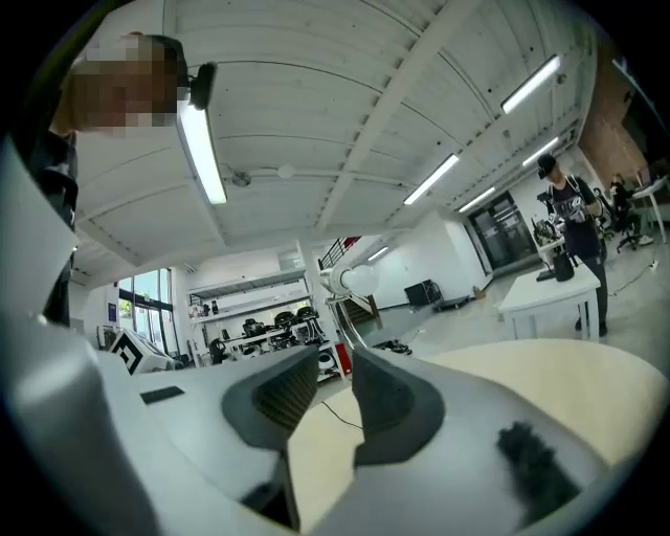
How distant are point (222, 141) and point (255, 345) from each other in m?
2.665

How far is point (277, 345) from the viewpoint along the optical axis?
2199 millimetres

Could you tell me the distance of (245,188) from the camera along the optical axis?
71.27 inches

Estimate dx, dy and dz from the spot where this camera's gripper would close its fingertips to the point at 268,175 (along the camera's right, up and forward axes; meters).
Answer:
(-0.902, 1.284, 1.660)

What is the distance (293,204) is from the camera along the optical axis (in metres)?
2.506

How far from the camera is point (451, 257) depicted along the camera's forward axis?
3.888 m

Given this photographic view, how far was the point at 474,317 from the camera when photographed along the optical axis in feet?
7.979

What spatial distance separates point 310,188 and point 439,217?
12.481 feet

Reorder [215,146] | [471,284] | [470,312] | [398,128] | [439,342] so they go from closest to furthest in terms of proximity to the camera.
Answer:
[215,146], [398,128], [439,342], [470,312], [471,284]

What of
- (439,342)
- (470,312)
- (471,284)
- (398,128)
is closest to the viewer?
(398,128)

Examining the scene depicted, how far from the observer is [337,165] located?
2001mm

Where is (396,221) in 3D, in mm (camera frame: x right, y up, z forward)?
(1614, 1358, 4147)

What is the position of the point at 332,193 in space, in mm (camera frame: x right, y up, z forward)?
(-101, 1276, 2456)

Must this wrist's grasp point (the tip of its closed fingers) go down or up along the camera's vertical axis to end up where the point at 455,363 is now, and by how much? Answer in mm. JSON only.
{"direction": "down", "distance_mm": 327}

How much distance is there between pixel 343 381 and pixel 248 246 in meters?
2.867

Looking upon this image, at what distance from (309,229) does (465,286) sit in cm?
434.8

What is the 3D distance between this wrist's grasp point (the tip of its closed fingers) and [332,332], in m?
2.665

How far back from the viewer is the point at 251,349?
2.013 meters

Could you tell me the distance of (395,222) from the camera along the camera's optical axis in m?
4.157

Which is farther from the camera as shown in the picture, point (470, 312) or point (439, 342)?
point (470, 312)

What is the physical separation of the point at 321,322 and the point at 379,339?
1.665 meters

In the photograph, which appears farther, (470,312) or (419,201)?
(419,201)

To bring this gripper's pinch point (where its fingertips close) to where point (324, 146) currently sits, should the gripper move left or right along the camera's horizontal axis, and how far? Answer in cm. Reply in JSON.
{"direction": "left", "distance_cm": 17.0}

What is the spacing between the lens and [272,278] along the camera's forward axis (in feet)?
8.336

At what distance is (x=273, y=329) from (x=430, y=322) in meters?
3.407

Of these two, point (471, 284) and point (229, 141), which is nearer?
point (229, 141)

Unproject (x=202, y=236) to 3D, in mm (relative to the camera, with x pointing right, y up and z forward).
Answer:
(-2437, 608, 2275)
